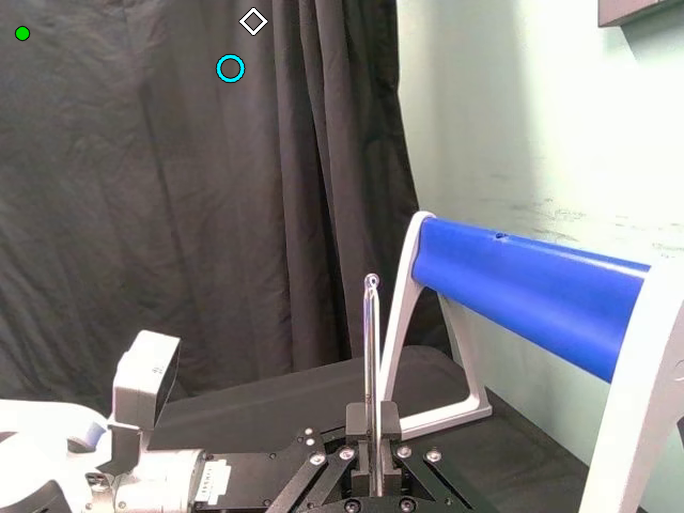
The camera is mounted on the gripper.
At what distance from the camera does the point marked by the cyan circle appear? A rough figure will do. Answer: 104 centimetres
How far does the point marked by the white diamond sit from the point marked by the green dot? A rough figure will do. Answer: 59 centimetres
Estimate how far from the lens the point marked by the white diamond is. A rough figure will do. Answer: 99 centimetres
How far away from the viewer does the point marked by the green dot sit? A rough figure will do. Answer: 104 centimetres
